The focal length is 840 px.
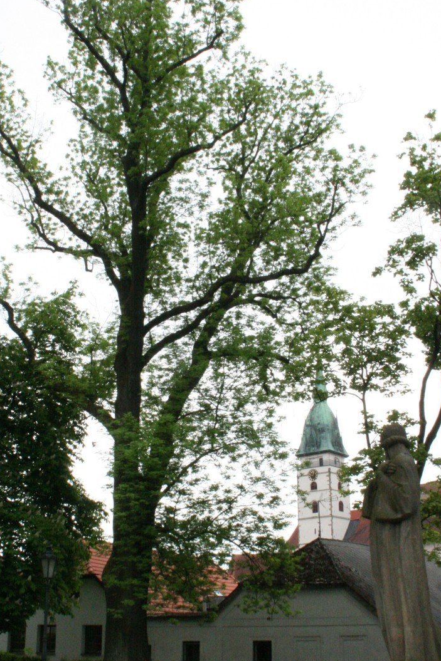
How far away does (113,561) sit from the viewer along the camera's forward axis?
22647 millimetres

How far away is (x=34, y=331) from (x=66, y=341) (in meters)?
1.06

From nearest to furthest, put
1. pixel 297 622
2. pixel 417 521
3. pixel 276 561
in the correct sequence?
1. pixel 417 521
2. pixel 276 561
3. pixel 297 622

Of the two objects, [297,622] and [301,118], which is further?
[297,622]

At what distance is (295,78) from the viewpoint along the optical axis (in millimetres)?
25307

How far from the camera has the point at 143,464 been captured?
2095 cm

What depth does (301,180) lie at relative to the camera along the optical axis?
25385mm

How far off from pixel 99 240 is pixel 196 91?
520cm

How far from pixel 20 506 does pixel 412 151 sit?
1626 centimetres

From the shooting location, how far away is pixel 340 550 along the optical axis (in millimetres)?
34847

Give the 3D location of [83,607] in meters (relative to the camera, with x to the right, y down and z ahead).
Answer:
(-6.28, 12.67, 38.05)

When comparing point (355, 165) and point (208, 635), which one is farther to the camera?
point (208, 635)

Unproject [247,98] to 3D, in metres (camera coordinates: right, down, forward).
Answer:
(0.77, -6.71, 24.62)

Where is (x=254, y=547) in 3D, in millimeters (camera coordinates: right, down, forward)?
(923, 5914, 22846)

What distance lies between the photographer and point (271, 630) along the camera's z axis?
108ft

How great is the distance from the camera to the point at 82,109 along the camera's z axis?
1000 inches

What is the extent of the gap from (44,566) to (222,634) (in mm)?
17097

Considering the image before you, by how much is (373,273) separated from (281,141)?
5170 mm

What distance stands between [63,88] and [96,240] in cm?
468

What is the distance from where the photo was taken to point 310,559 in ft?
108

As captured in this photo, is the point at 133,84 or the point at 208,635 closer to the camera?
the point at 133,84

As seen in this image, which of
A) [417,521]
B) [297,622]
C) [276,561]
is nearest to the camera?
[417,521]

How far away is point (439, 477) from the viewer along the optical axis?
83.3 feet
